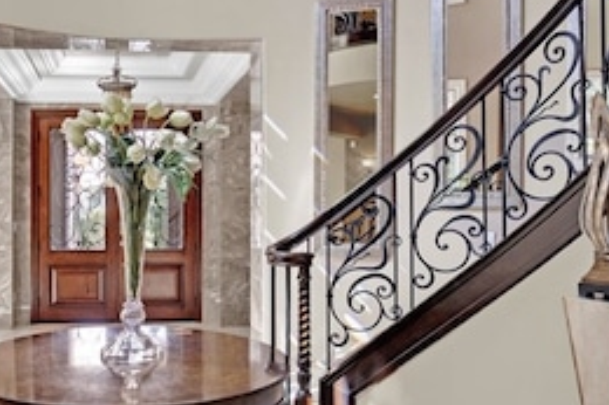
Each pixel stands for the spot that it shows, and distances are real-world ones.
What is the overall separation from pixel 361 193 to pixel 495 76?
796mm

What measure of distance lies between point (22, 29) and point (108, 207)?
3356 mm

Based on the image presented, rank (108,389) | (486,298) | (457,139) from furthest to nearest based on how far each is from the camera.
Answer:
(457,139), (486,298), (108,389)

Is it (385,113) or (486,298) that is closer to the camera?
(486,298)

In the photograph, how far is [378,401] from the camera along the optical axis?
351cm

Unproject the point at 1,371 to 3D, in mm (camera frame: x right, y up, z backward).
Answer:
(-984, -550, -2023)

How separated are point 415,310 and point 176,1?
2521 millimetres

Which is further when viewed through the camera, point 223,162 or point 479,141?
point 223,162

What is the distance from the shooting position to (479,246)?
450cm

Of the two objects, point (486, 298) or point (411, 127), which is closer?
point (486, 298)

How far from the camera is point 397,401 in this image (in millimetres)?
3482

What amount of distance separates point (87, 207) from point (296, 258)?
4.34 meters

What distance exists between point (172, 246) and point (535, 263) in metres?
5.05

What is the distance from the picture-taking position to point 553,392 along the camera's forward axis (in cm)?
311

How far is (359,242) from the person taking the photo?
4671 mm

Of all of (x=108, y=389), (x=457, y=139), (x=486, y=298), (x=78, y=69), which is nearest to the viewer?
(x=108, y=389)

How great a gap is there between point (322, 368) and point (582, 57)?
2205 mm

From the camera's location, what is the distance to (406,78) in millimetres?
4665

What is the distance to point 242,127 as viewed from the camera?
23.9ft

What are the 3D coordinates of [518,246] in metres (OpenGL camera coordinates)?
(0.88, -0.20, -3.18)

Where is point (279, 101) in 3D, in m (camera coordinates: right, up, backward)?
(-0.20, 0.67, -4.61)

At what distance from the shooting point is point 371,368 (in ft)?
11.5

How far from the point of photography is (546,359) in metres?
3.11
